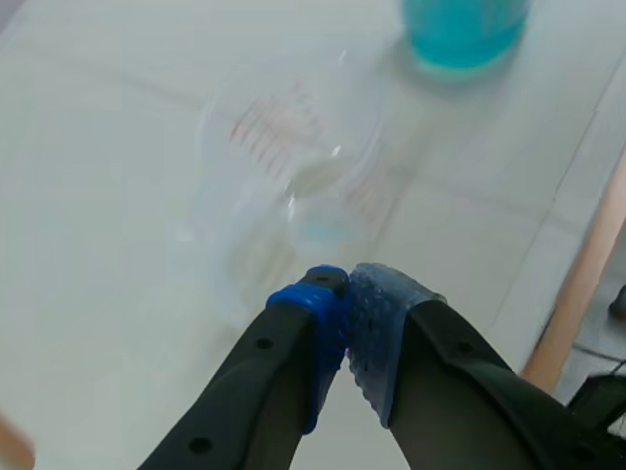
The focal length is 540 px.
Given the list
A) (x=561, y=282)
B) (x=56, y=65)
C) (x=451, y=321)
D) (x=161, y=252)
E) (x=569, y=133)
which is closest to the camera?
(x=451, y=321)

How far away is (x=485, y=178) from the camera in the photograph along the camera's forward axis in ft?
1.010

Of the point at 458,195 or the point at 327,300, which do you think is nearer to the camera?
the point at 327,300

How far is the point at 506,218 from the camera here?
29.3 cm

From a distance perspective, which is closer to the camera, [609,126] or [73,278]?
[609,126]

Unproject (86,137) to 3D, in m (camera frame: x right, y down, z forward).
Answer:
(-0.182, -0.078, 0.427)

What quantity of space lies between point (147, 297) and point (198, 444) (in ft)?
0.953

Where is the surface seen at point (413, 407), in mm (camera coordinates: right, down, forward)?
(19, 33, 100)

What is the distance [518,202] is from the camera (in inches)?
11.63

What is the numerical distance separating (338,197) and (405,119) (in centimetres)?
6.5

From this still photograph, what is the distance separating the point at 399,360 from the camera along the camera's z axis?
107 mm

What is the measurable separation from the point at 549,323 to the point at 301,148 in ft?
0.605

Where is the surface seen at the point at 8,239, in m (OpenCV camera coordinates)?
(-0.236, 0.003, 0.406)

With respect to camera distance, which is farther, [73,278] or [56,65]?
[56,65]

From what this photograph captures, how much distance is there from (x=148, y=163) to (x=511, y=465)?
0.367 metres

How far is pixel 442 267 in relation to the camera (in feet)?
0.957

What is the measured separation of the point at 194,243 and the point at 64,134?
0.577 feet

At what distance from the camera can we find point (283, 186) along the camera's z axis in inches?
13.68

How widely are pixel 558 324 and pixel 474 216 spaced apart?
2.84 inches

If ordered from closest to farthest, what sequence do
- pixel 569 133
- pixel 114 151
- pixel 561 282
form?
pixel 561 282, pixel 569 133, pixel 114 151

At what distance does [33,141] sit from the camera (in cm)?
44.5

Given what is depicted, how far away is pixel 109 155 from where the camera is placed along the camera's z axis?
41.1 cm

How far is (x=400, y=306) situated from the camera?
106mm
